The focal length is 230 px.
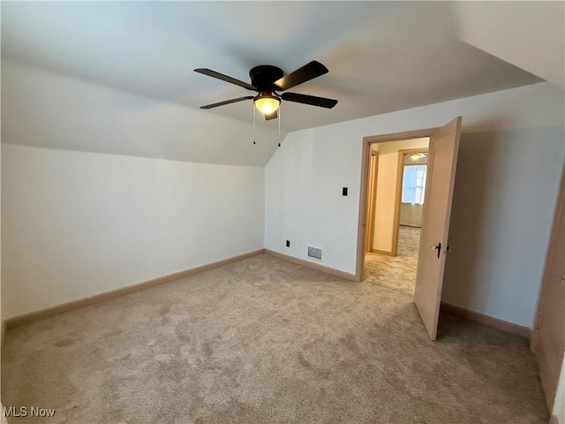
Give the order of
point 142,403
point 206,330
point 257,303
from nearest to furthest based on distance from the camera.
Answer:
point 142,403 → point 206,330 → point 257,303

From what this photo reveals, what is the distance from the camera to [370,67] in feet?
6.00

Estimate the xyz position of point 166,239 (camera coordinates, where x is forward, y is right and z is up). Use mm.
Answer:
(3334, -1666, -399)

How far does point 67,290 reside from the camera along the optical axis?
8.39 feet

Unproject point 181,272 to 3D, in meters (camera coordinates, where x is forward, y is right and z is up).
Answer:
(3.51, -1.53, -0.91)

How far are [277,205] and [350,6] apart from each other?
336 cm

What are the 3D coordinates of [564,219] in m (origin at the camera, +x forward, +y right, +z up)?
(1.90, 2.30, -0.06)

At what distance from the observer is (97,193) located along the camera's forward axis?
268 cm

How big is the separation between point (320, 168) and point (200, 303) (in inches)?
100

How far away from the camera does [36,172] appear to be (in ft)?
7.53

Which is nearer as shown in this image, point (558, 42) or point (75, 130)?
point (558, 42)

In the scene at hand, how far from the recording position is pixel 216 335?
2.21 meters

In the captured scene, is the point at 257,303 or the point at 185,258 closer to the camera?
the point at 257,303

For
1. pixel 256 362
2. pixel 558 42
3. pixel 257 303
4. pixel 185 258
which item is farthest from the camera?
pixel 185 258

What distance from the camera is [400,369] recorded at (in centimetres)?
182

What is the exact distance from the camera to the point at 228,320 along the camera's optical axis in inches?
96.6

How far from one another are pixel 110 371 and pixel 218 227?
239 cm

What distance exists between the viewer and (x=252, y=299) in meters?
2.87

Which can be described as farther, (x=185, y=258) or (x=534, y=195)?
(x=185, y=258)

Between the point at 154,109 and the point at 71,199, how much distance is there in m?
1.32

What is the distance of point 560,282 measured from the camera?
179 centimetres

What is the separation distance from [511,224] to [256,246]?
364cm

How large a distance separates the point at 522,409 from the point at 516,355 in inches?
25.9
